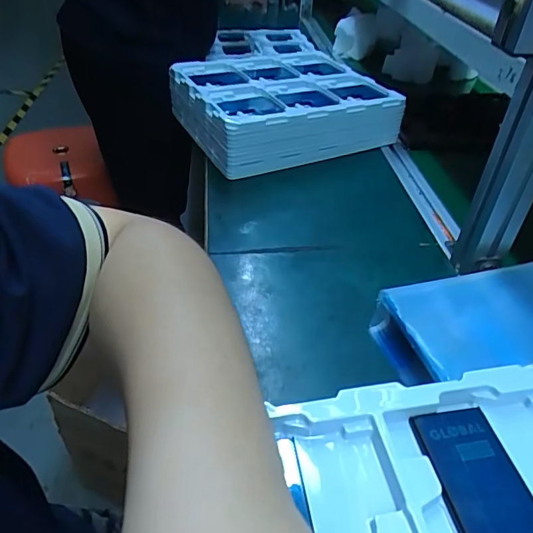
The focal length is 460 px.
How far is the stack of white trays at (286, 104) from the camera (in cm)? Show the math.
Edges: (195, 143), (403, 96)
Physical size ≈ 39.0 cm
Apparent size = √((403 - 195)² + (143 - 96)²) = 213 px
Depth = focal length · physical size / apparent size = 460 · 39.0 / 213 = 84.2 cm
